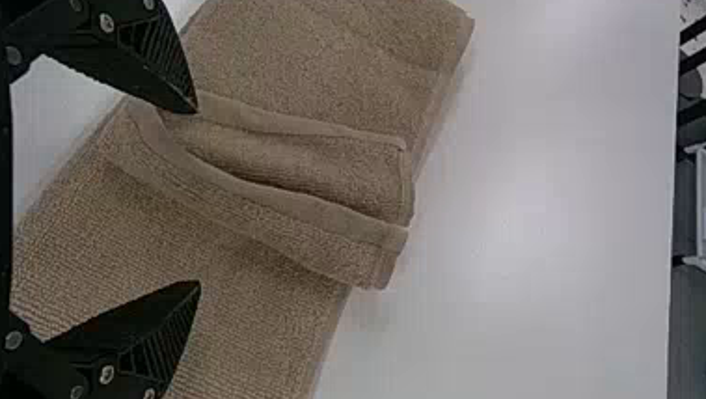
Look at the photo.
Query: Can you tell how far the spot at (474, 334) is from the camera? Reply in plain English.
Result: About 262 mm.
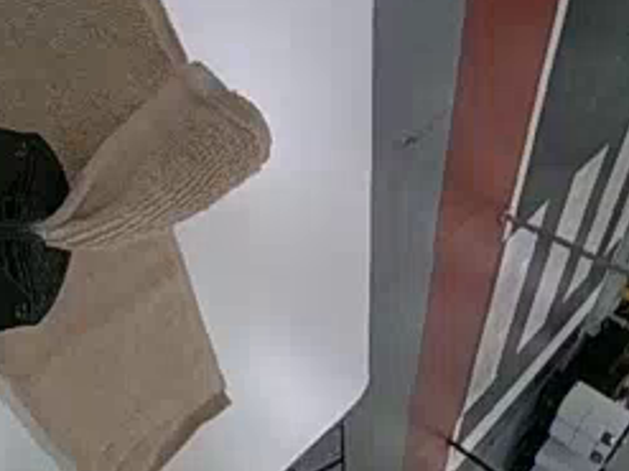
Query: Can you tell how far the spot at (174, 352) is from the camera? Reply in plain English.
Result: About 509 mm.
